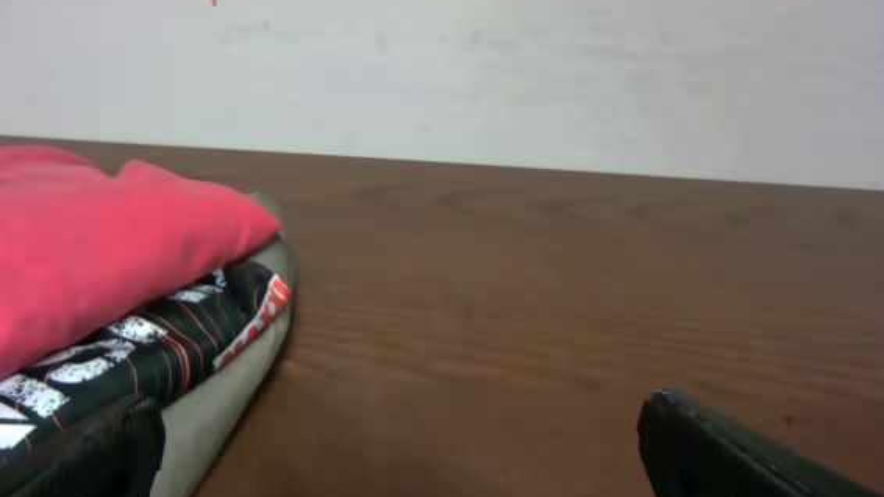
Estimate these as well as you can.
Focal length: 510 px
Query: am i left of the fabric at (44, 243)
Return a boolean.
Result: False
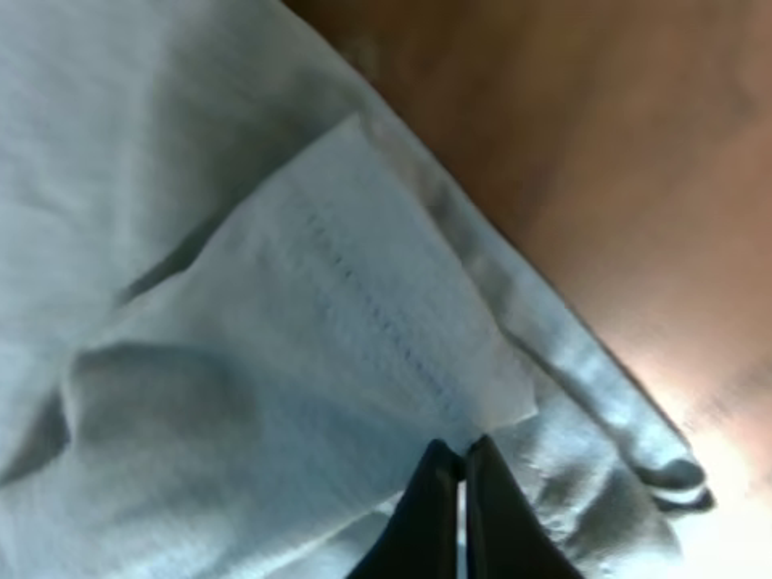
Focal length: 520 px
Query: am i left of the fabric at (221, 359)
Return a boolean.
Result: False
